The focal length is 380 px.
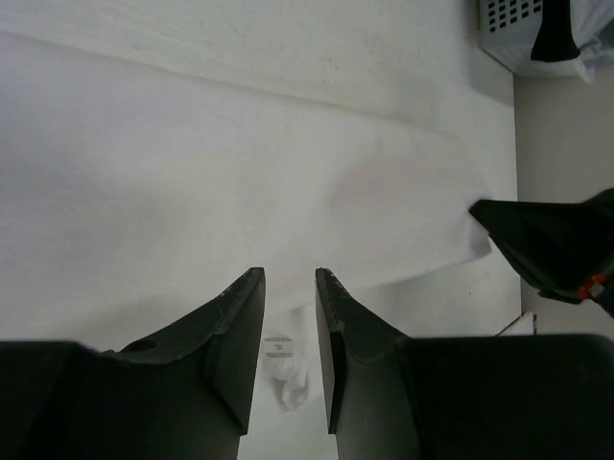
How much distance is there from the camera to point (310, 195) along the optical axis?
0.27 m

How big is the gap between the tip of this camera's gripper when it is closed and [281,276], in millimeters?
100

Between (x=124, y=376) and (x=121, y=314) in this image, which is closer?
(x=124, y=376)

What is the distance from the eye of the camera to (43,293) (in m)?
0.16

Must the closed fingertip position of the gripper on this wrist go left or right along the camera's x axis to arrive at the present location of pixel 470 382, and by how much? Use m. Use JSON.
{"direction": "right", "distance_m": 0.019}

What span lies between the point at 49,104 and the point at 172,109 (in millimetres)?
57

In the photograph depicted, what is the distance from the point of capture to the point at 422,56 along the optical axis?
1.310ft

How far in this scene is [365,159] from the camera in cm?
29.2

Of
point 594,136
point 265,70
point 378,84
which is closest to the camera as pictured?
point 265,70

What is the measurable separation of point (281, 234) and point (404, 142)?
141 millimetres

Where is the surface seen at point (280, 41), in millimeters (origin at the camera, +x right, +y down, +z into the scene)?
(-13, -133, 255)

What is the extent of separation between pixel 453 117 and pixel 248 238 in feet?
1.12

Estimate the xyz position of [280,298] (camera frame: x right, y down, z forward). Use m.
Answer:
(-0.013, 0.042, 0.249)

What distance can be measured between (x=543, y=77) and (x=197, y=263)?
0.68 metres

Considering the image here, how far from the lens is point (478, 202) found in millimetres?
287

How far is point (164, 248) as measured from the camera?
7.78 inches

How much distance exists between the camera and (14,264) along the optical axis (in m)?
0.15

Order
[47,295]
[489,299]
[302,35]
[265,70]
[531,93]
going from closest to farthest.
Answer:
[47,295]
[265,70]
[302,35]
[489,299]
[531,93]

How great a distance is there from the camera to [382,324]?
8.8 centimetres

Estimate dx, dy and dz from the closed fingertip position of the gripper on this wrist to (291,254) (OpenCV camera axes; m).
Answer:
(-0.001, -0.004, 0.104)

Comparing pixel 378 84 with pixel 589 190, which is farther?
pixel 589 190

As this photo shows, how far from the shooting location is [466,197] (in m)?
0.30

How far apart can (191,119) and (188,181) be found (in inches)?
1.38

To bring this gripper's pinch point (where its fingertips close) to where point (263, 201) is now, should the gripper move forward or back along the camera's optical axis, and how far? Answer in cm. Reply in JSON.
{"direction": "forward", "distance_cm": 9.4}

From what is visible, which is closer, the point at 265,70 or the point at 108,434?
the point at 108,434

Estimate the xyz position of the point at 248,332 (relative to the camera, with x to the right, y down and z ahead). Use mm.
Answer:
(-15, 29, 111)

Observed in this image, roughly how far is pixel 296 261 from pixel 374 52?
21.1cm
